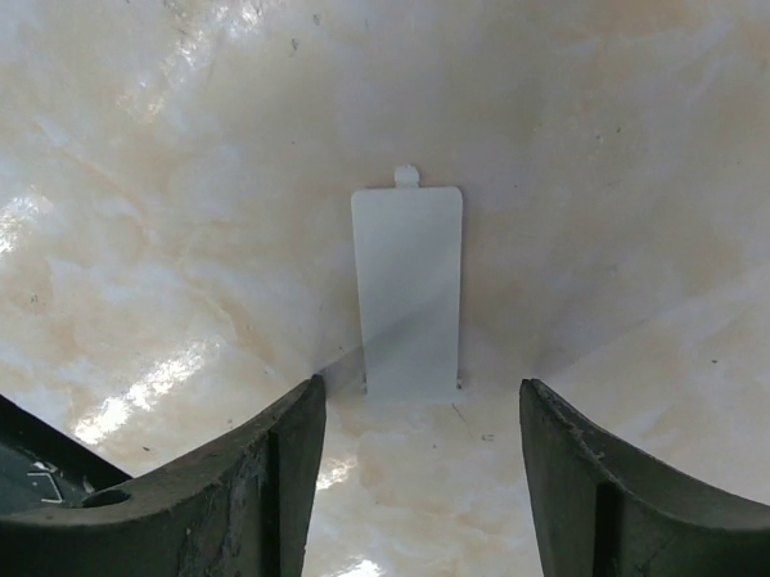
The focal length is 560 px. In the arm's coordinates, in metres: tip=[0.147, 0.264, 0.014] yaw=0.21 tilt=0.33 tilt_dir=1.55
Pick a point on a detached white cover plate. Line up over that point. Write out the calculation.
Detached white cover plate: pixel (406, 217)
Going straight down, the gripper lands at: (420, 381)
Error right in the picture: about -0.003 m
Error up in the picture: about 0.049 m
Picture right, in the arm's axes = (cos(yaw), sin(yaw)) = (cos(0.21), sin(0.21)) = (0.978, 0.208)
Picture up, in the arm's axes = (-sin(yaw), cos(yaw)) = (-0.208, 0.978)
Move = error right * picture right + error up * picture up = -0.003 * (0.978, 0.208) + 0.049 * (-0.208, 0.978) = (-0.013, 0.047) m
Goal = tip + move = (0.147, 0.264) + (-0.013, 0.047) = (0.134, 0.311) m
Distance to move = sqrt((-0.013)^2 + 0.047^2) = 0.049 m
Already lined up (within 0.02 m)? 0.049 >= 0.02, so no
